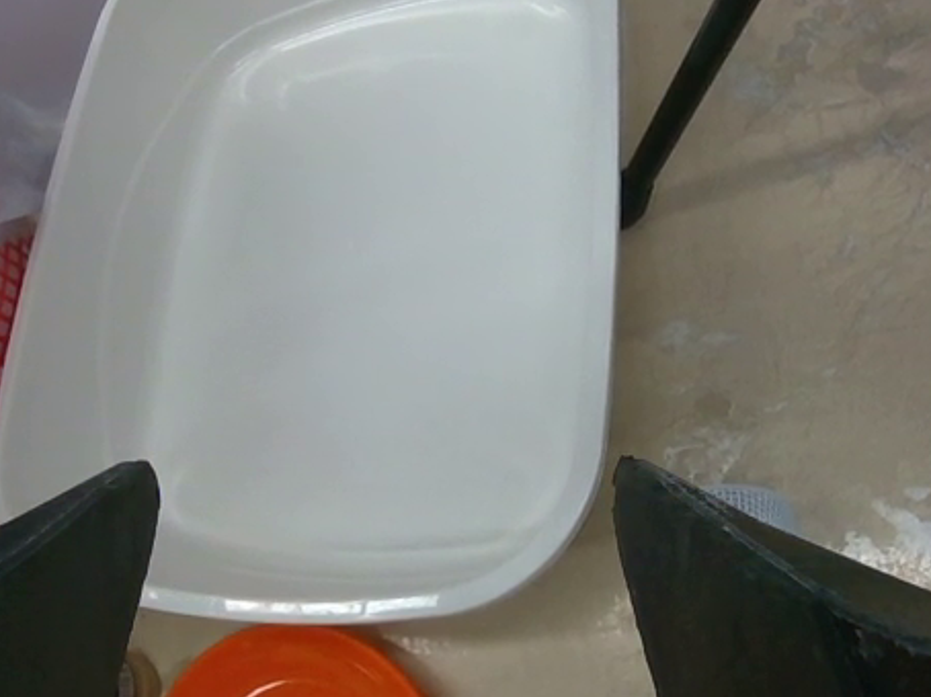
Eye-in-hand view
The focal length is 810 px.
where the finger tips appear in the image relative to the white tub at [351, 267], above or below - below
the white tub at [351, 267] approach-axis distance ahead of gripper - 22.5 centimetres
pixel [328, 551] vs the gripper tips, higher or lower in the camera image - lower
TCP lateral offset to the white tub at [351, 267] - 1.7 centimetres to the left
